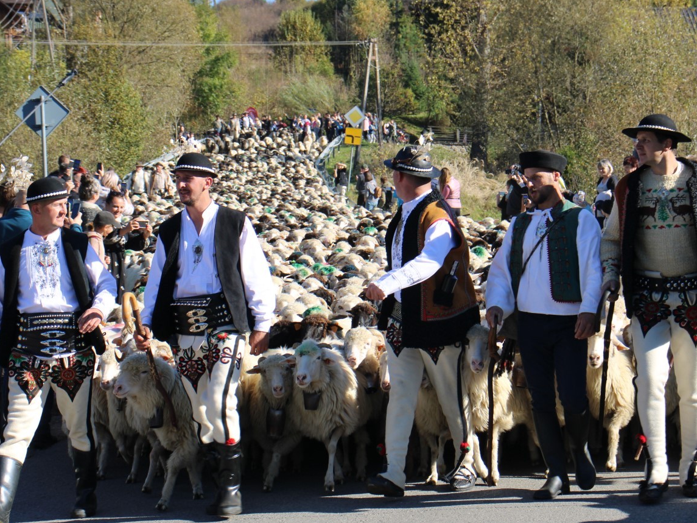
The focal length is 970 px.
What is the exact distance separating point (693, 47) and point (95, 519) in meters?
30.1

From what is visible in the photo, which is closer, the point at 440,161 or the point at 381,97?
the point at 440,161

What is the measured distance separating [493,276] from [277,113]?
210 ft

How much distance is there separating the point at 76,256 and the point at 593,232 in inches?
124

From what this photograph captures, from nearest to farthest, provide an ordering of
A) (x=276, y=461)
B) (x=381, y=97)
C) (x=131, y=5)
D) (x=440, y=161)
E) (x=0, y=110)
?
(x=276, y=461) < (x=0, y=110) < (x=440, y=161) < (x=131, y=5) < (x=381, y=97)

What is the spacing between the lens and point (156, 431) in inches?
264

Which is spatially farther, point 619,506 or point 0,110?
point 0,110

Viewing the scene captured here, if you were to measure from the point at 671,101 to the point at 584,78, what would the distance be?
23.9ft

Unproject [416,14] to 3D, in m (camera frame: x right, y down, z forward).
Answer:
(4.85, -17.49, 68.84)

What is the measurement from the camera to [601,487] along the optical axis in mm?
6075

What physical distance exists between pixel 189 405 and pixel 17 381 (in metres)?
1.37

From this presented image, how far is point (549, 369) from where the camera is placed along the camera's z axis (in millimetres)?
5877

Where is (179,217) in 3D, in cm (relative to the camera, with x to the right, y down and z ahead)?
(-106, -28, 614)

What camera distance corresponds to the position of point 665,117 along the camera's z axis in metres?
5.65

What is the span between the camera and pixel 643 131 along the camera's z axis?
5.63m

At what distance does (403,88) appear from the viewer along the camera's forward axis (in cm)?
6912

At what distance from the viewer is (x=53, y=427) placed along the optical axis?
890cm

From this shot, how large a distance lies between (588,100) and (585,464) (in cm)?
2917

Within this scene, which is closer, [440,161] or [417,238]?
[417,238]

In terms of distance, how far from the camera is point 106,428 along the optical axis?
7.64m

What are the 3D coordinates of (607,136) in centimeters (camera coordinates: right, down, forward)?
(786, -380, 2917)

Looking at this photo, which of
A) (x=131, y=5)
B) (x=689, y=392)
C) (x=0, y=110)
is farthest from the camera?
(x=131, y=5)

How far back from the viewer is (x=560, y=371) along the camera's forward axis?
228 inches
